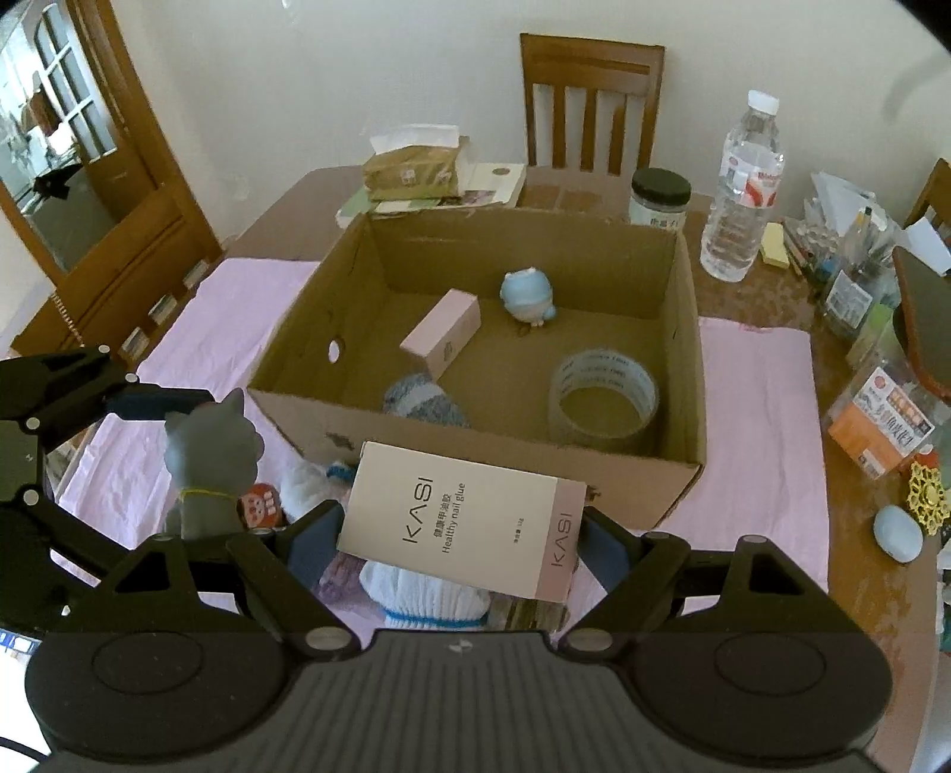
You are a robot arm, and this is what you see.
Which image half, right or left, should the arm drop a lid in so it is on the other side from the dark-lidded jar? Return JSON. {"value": "left"}
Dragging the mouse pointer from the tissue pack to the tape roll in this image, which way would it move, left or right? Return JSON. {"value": "right"}
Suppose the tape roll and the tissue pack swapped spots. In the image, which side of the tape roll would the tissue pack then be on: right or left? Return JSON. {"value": "right"}
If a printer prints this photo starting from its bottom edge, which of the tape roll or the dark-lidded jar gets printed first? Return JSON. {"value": "the tape roll"}
